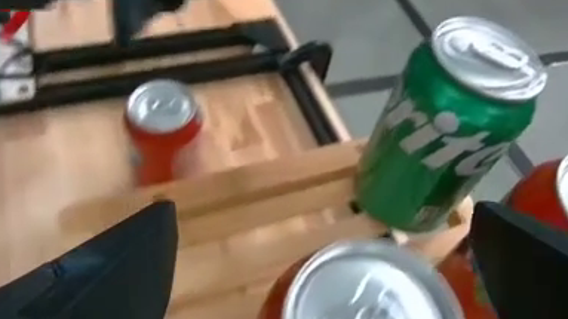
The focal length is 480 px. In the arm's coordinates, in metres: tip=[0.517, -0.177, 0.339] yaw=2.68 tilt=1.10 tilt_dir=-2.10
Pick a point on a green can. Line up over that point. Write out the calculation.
Green can: pixel (458, 112)
Where the gripper would land: (305, 311)
Error right in the picture ~ 0.072 m
Error up in the picture ~ 0.096 m
Picture right, in the arm's axes = (cos(yaw), sin(yaw)) = (cos(2.68), sin(2.68)) = (-0.895, 0.445)
Picture up, in the arm's axes = (-sin(yaw), cos(yaw)) = (-0.445, -0.895)
Move = error right * picture right + error up * picture up = 0.072 * (-0.895, 0.445) + 0.096 * (-0.445, -0.895) = (-0.107, -0.054) m
New position = tip + move = (0.517, -0.177) + (-0.107, -0.054) = (0.410, -0.231) m
Length of the move = sqrt((-0.107)**2 + (-0.054)**2) = 0.120 m
Lined up already (within 0.02 m)? 0.120 >= 0.02, so no
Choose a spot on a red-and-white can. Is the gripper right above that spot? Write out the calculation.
Red-and-white can: pixel (162, 113)
Where the gripper would land: (305, 311)
Error right in the picture ~ -0.090 m
Error up in the picture ~ 0.220 m
Picture right, in the arm's axes = (cos(yaw), sin(yaw)) = (cos(2.68), sin(2.68)) = (-0.895, 0.445)
Picture up, in the arm's axes = (-sin(yaw), cos(yaw)) = (-0.445, -0.895)
Move = error right * picture right + error up * picture up = -0.090 * (-0.895, 0.445) + 0.220 * (-0.445, -0.895) = (-0.017, -0.237) m
New position = tip + move = (0.517, -0.177) + (-0.017, -0.237) = (0.500, -0.414) m
Length of the move = sqrt((-0.017)**2 + (-0.237)**2) = 0.238 m
Lined up (within 0.02 m)? 0.238 >= 0.02, so no
